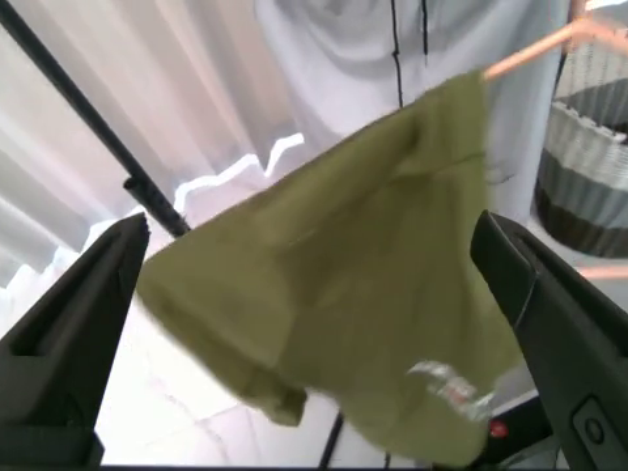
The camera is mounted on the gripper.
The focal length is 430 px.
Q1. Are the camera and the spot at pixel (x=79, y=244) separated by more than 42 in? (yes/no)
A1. yes

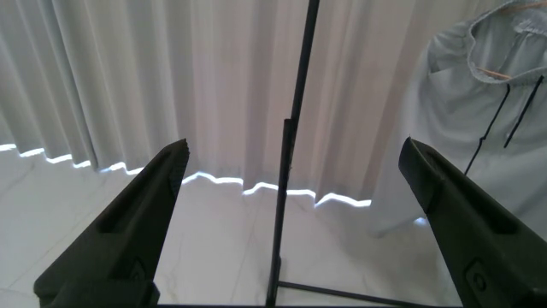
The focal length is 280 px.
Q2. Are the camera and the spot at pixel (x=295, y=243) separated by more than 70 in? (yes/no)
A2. no

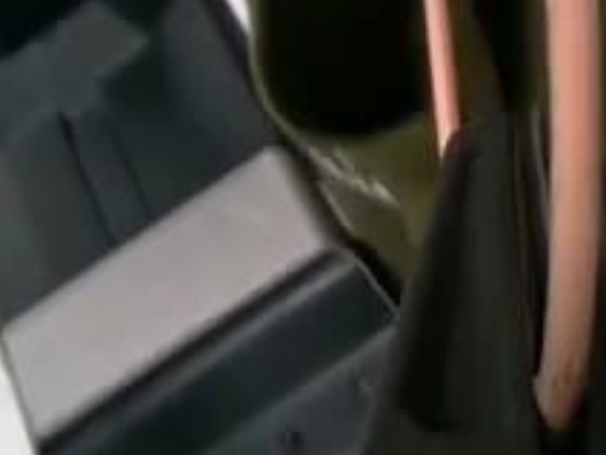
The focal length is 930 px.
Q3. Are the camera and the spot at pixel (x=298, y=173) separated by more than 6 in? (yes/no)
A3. yes

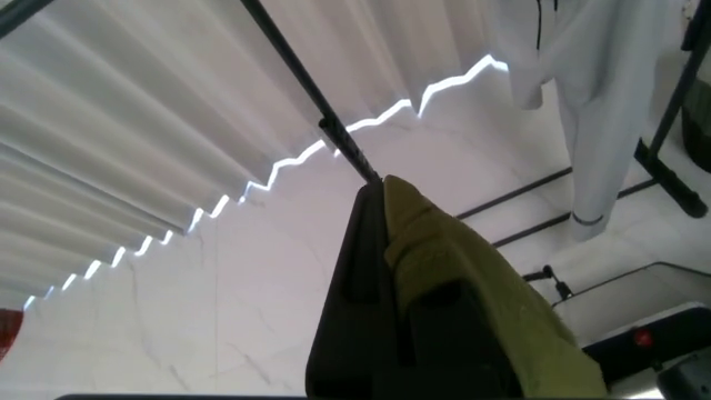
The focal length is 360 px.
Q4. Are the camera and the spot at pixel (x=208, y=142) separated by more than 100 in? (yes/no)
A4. no

